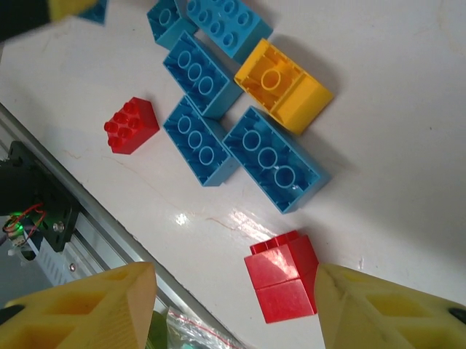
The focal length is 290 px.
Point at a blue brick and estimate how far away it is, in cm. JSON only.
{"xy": [280, 166], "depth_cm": 17.4}
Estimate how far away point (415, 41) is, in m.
0.15
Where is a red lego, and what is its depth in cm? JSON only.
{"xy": [133, 125], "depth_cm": 24.6}
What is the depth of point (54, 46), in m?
0.38
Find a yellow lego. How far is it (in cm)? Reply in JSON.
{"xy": [292, 96], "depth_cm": 16.8}
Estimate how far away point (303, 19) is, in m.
0.19
